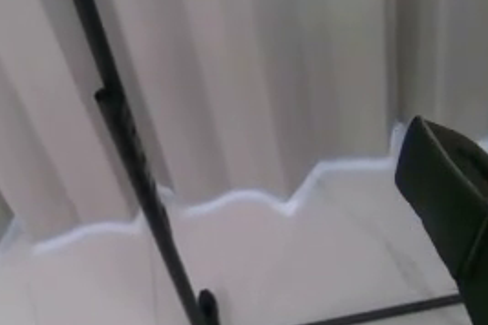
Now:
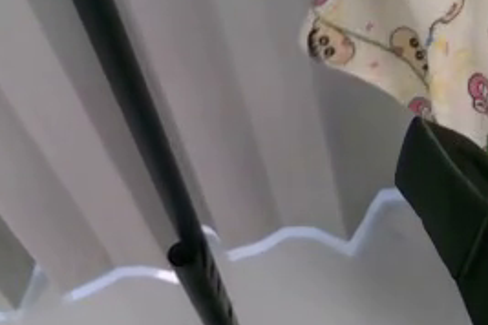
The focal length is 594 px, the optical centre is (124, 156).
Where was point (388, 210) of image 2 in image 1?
[327, 178]
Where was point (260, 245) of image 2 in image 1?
[211, 204]
